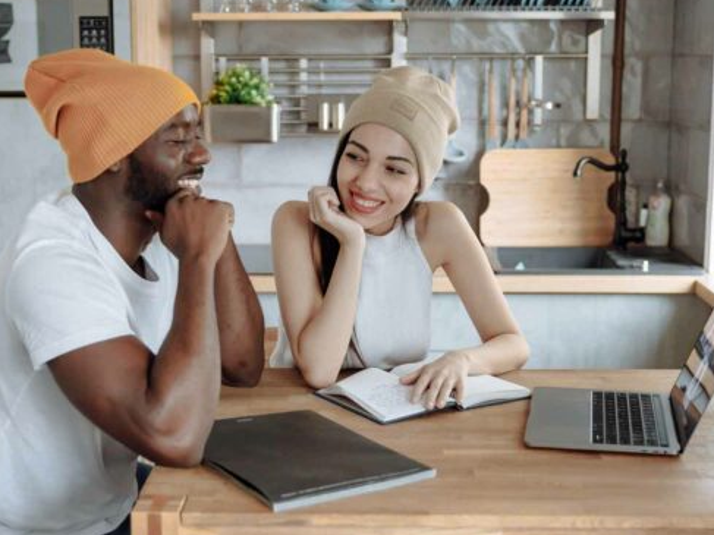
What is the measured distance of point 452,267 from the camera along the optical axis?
2504 mm

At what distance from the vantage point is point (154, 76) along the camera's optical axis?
5.97 feet

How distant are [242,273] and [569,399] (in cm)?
64

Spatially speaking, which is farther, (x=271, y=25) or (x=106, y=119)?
(x=271, y=25)

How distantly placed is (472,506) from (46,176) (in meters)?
2.39

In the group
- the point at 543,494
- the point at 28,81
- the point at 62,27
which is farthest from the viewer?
the point at 62,27

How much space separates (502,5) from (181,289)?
2.35m

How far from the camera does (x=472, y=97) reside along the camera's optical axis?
4013 mm

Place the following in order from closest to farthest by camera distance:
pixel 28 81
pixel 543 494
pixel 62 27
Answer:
1. pixel 543 494
2. pixel 28 81
3. pixel 62 27

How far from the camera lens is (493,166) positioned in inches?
156

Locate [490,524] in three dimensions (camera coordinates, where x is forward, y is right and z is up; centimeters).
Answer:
(149, 16, -31)

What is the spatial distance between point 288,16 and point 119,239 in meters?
1.97

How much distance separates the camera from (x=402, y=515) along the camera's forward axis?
4.88 feet

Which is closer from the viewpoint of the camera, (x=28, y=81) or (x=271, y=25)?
(x=28, y=81)

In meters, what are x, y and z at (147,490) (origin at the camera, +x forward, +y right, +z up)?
(1.57, -0.27, -0.29)

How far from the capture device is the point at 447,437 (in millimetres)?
1795

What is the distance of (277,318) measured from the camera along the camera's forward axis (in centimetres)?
346

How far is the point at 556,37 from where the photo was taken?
3972 mm

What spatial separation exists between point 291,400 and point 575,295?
1601 millimetres

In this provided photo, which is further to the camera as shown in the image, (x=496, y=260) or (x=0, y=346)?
(x=496, y=260)

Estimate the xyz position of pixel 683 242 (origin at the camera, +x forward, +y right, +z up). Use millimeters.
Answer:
(3822, 1014, 77)

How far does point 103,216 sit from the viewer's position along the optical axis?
1836 millimetres

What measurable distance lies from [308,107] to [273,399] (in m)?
2.00
